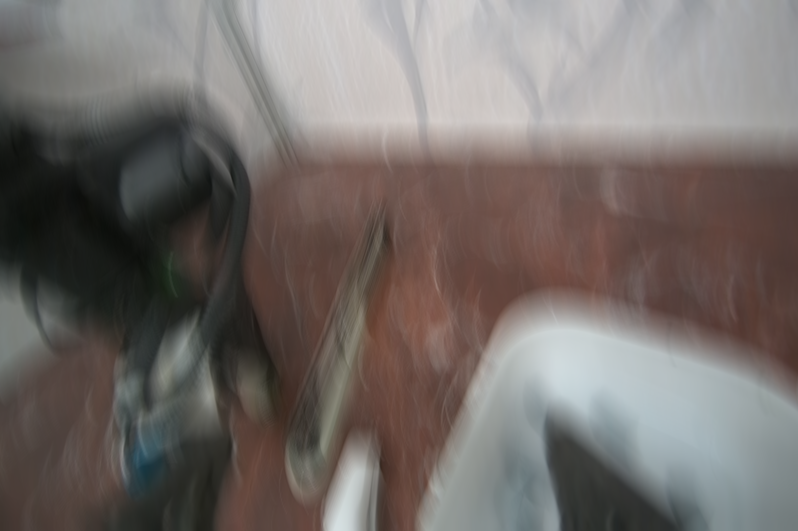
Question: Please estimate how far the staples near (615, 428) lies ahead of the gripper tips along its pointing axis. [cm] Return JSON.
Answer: {"value_cm": 8.5}

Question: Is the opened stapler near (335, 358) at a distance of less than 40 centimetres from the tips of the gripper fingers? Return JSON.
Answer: {"value": true}

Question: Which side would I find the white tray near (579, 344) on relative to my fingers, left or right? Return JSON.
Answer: {"value": "right"}

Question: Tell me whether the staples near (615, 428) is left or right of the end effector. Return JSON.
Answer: {"value": "right"}

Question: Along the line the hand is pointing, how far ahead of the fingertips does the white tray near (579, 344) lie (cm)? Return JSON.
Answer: {"value_cm": 12.0}

